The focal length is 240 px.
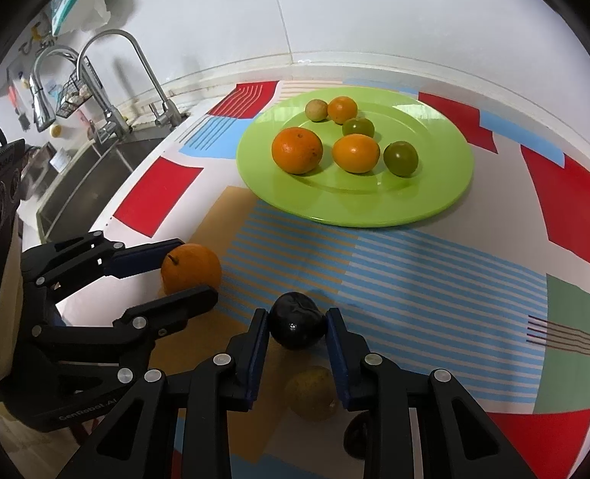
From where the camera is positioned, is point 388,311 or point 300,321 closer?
point 300,321

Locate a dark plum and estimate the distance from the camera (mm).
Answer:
(297,325), 103 mm

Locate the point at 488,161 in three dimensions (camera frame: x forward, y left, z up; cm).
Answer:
(17.2, -19.9, 8.4)

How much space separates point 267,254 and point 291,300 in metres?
0.054

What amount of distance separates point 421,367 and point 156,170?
0.319 metres

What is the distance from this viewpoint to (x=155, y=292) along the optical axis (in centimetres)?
16.2

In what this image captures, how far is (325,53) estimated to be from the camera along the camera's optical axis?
0.257m

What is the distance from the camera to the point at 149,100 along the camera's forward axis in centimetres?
44.7

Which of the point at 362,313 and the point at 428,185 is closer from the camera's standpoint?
the point at 362,313

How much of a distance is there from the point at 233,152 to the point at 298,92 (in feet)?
0.462

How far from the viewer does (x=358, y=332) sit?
122mm

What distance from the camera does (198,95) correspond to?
1.277 ft

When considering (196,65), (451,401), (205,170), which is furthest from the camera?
(196,65)

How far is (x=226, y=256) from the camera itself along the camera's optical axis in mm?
166

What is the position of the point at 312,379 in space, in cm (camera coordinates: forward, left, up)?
(9.4, -0.8, -6.4)

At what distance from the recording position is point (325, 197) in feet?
0.536

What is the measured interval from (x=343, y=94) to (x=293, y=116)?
0.236ft

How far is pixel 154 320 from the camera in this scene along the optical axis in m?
0.092
